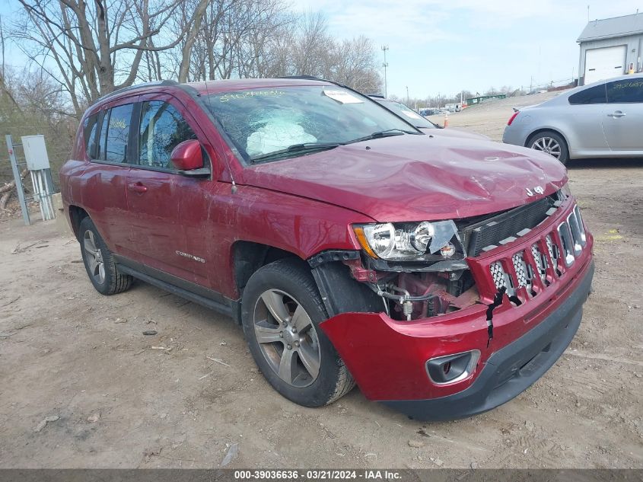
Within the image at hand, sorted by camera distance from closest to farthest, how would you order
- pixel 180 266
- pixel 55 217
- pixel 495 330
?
pixel 495 330
pixel 180 266
pixel 55 217

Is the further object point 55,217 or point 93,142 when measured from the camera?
point 55,217

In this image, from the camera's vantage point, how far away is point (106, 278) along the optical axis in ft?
16.5

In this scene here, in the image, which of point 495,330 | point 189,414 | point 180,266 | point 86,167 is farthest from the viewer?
point 86,167

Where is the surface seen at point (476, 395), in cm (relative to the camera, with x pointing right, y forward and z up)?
(69, 232, -69)

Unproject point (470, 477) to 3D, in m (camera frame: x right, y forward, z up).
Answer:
(0.66, 2.30, -1.05)

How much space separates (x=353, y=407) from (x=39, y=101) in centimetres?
1631

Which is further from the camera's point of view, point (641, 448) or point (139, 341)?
point (139, 341)

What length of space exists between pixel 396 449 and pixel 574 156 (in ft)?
26.6

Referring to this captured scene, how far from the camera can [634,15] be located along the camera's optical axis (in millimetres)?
39062

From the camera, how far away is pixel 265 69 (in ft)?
78.1

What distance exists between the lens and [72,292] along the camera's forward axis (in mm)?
5484

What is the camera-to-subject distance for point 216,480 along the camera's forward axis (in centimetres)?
243

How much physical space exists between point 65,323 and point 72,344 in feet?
1.85

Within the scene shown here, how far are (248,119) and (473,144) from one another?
4.72 feet

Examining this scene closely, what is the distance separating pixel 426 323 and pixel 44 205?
10.5 metres

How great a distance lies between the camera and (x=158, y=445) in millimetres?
2734

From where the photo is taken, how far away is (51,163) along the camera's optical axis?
42.6ft

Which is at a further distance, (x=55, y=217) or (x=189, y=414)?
(x=55, y=217)

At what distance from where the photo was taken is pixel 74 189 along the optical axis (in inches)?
195

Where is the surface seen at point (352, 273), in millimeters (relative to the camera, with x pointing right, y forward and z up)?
(142, 2367, -149)

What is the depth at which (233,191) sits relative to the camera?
9.84 feet

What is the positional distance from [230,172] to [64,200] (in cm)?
305
